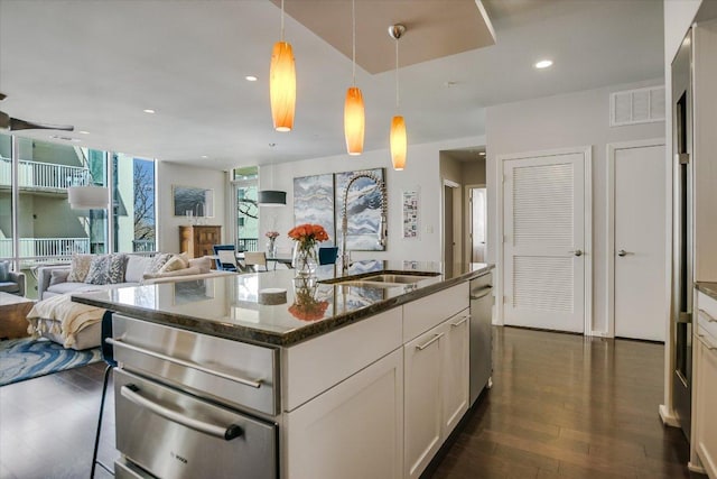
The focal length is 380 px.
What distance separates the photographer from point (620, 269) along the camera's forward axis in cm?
407

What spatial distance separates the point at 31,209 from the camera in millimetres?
6574

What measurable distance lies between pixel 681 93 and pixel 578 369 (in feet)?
7.12

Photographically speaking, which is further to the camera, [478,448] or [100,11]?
[100,11]

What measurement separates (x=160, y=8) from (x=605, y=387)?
4.11 m

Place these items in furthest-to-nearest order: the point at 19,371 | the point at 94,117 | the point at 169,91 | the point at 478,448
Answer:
the point at 94,117, the point at 169,91, the point at 19,371, the point at 478,448

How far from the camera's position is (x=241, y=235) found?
945cm

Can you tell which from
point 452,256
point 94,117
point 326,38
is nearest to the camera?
point 326,38

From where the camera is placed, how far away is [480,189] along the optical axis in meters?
8.14

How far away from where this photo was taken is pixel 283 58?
5.20 feet

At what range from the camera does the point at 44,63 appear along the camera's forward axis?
3393 millimetres

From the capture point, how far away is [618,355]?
11.6ft

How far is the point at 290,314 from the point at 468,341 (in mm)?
1447

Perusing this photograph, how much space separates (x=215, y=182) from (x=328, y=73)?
638 cm

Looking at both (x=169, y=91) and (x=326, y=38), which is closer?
(x=326, y=38)

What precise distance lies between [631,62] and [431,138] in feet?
10.2

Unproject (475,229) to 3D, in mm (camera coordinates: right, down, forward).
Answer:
(2558, -220, 8367)

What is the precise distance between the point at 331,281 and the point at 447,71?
8.78 feet

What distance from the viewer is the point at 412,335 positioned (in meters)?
1.62

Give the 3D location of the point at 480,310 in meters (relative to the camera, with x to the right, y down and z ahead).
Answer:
(0.79, 0.46, 2.48)

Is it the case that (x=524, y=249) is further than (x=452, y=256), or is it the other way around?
(x=452, y=256)

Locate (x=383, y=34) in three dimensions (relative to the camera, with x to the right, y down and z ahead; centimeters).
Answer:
(17, -134, 251)

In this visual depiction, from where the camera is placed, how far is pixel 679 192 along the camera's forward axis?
2062mm
